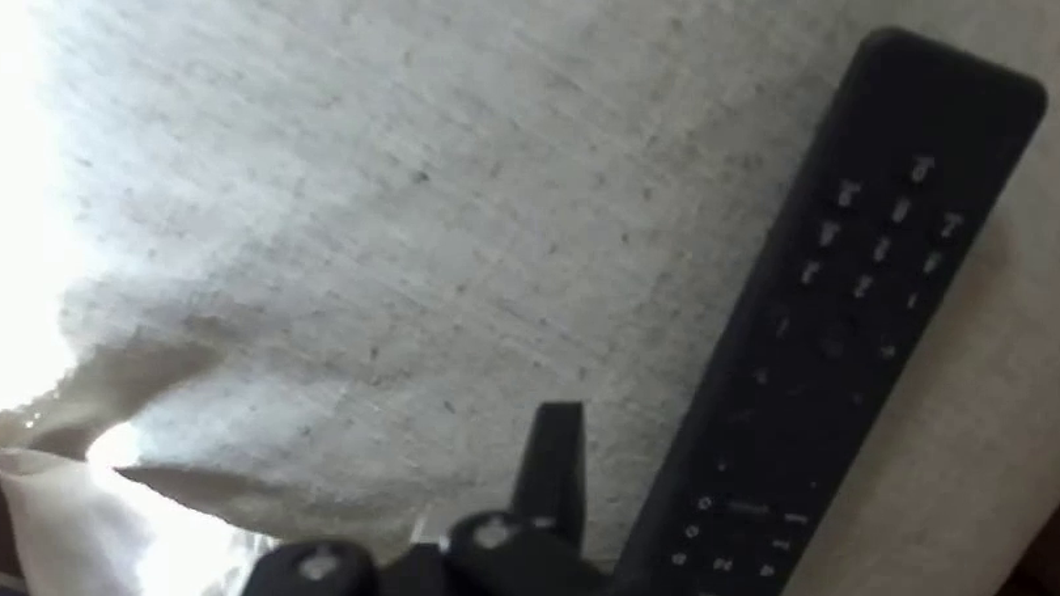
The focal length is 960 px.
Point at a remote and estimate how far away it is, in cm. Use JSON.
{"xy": [932, 117], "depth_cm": 20.0}
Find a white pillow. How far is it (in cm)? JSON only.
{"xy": [310, 147], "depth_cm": 21.2}
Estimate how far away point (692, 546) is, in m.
0.243
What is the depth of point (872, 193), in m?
0.206
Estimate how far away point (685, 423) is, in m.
0.237
